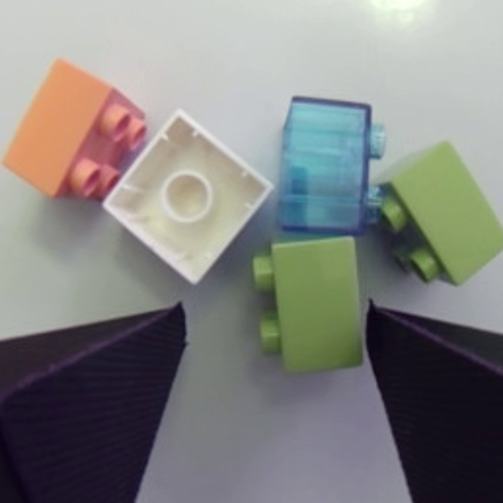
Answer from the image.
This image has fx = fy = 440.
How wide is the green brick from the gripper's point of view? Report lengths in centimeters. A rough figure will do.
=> 2 centimetres
